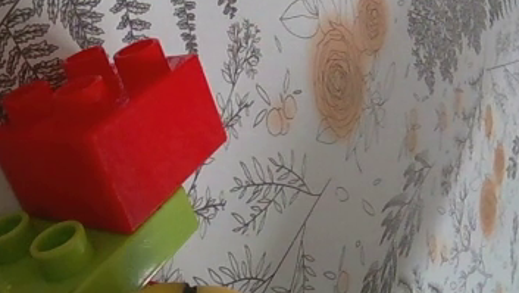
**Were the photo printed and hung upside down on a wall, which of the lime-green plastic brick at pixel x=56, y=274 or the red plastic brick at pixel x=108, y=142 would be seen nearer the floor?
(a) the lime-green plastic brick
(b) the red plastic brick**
b

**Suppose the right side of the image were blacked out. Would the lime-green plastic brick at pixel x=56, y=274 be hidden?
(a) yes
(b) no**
b

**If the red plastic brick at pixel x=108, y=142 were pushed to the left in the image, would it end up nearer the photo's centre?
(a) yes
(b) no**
b

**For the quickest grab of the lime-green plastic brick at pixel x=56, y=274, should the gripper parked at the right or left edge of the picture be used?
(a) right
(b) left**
b

